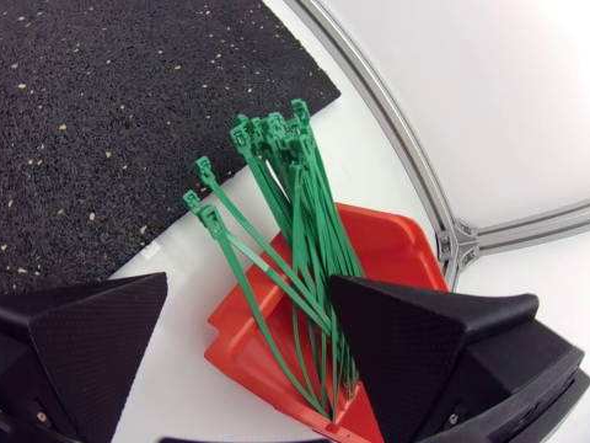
closest to lens, the point at (x=81, y=129) or the point at (x=376, y=277): the point at (x=81, y=129)
the point at (x=259, y=176) depth: 15.8 cm
farther item, the point at (x=159, y=394) vs the point at (x=224, y=341): the point at (x=159, y=394)
the red box at (x=386, y=247) or the point at (x=229, y=319) nearer camera: the point at (x=229, y=319)
the point at (x=427, y=87) depth from viewpoint: 39.1 cm
